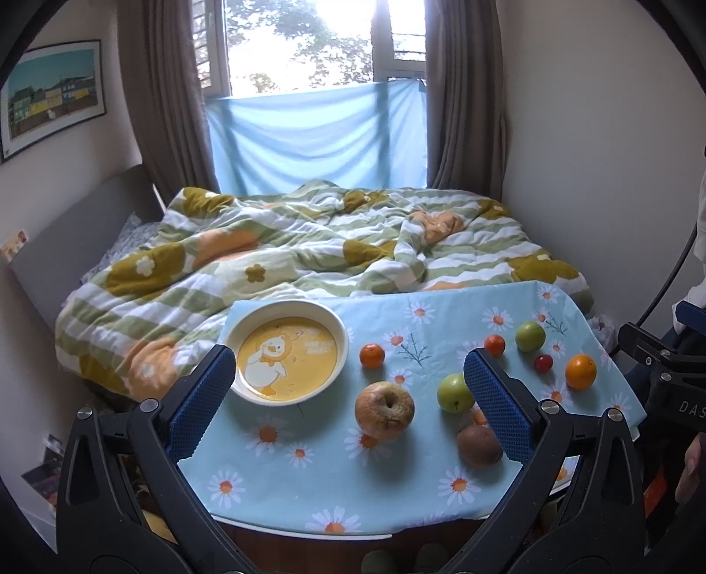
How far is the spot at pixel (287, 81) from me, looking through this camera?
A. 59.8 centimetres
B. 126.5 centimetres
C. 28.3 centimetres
B
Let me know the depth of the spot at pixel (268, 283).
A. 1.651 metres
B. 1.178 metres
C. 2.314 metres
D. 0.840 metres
D
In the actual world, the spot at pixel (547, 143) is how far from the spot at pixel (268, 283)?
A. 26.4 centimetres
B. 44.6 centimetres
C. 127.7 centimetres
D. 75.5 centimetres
C
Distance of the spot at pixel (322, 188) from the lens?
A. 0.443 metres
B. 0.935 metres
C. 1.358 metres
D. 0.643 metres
C
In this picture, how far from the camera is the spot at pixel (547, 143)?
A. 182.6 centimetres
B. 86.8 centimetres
B
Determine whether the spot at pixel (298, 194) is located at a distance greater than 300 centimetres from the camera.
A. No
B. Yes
A
